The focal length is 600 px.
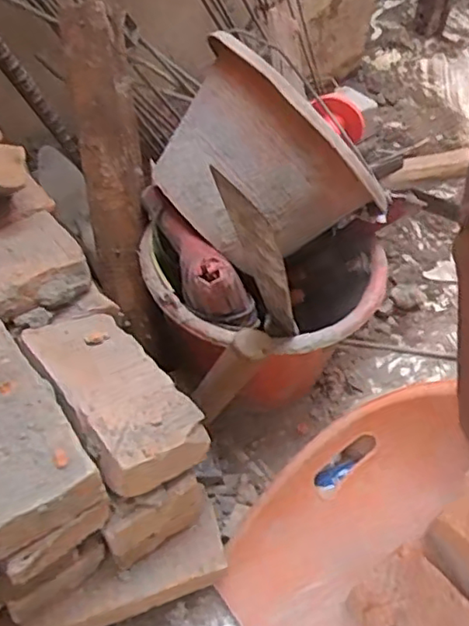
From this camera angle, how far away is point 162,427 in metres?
0.48

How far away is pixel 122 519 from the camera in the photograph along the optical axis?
49.2 centimetres

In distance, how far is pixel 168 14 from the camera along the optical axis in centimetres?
101.2

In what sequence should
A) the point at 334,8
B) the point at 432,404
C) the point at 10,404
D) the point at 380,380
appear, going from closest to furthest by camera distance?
the point at 10,404 < the point at 432,404 < the point at 380,380 < the point at 334,8

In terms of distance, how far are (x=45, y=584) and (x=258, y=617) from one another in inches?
9.08

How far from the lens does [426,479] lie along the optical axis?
2.235 feet

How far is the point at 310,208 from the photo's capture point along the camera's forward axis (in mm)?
591

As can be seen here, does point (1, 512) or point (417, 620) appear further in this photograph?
point (417, 620)

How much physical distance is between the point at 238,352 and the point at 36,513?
0.22 meters

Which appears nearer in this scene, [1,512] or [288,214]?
[1,512]

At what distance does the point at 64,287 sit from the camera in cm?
57.5

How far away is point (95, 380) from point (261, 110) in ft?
0.96

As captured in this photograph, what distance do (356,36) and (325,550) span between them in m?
1.16

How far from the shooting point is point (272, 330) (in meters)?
0.64

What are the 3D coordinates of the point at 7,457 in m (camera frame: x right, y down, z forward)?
(-0.161, 0.103, 0.429)

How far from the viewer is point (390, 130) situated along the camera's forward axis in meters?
1.30

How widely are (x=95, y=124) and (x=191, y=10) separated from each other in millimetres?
481

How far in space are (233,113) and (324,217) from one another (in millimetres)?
141

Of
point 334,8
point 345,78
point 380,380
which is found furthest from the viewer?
point 345,78

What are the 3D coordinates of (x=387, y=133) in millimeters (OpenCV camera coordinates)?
(334, -392, 1285)

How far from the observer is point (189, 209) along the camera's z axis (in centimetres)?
60.9

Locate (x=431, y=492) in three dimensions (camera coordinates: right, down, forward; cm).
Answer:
(22.4, 20.4, 67.7)

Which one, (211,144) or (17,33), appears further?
(17,33)
